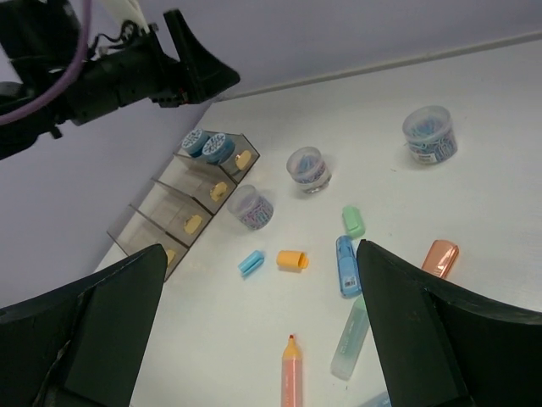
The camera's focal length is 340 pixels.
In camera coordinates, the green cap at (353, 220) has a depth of 44.4 centimeters.
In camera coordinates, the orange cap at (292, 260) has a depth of 46.3 centimeters.
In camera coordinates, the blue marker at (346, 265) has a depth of 41.6 centimeters.
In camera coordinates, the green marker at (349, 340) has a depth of 36.8 centimeters.
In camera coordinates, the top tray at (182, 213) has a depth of 65.9 centimeters.
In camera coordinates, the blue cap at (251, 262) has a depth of 50.7 centimeters.
